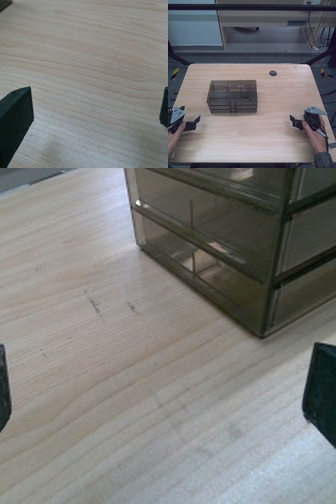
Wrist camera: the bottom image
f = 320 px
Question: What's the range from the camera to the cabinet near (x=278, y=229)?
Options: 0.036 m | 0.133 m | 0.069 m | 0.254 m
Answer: 0.133 m

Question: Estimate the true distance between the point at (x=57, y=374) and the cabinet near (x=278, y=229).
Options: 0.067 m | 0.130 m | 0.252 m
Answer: 0.130 m

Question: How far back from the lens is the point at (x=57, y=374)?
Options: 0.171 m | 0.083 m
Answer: 0.171 m

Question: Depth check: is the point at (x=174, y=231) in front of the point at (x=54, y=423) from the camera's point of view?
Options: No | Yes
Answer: No

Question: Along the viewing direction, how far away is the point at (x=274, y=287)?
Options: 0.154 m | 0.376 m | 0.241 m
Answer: 0.154 m

